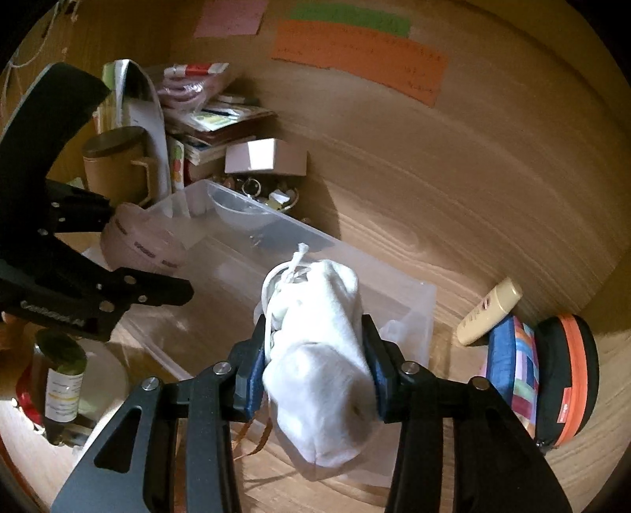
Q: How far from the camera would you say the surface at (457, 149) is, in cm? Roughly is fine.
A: 19 cm
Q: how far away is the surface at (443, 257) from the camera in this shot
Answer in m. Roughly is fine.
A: 0.26 m
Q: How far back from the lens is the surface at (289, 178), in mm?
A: 287 mm
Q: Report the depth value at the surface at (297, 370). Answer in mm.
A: 77 mm
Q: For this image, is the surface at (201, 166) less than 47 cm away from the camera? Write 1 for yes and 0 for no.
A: 1
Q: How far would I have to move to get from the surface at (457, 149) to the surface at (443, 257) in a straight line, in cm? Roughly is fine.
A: 13 cm
